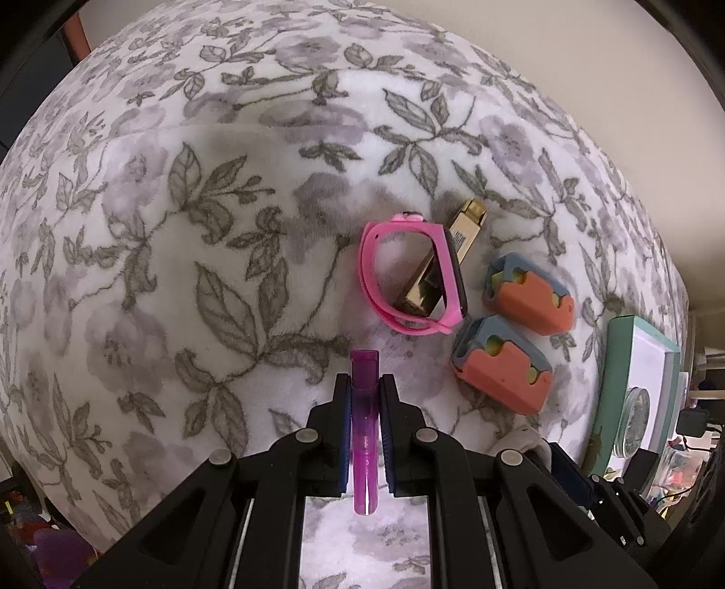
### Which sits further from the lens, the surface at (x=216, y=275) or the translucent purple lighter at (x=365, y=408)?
surface at (x=216, y=275)

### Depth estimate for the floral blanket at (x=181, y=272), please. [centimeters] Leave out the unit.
13.2

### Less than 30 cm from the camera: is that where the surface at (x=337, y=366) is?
Yes

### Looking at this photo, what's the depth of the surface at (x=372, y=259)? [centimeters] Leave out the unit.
14.4

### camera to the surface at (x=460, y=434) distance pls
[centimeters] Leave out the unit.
14.9

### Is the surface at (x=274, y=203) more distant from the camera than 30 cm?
No

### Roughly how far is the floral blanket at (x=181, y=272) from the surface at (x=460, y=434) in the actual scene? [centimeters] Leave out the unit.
18.9

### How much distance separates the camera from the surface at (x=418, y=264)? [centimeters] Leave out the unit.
15.6

